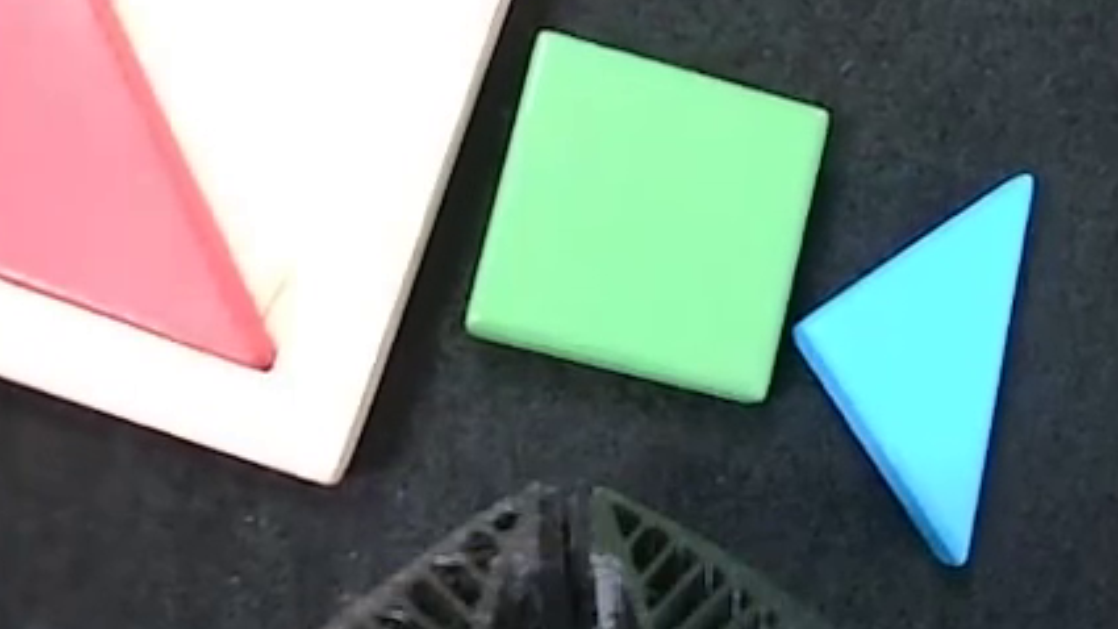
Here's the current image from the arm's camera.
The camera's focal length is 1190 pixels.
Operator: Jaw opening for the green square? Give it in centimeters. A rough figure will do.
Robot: 4 centimetres
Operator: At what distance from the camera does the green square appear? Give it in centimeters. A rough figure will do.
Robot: 14 centimetres
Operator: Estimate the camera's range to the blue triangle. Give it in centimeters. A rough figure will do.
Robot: 15 centimetres
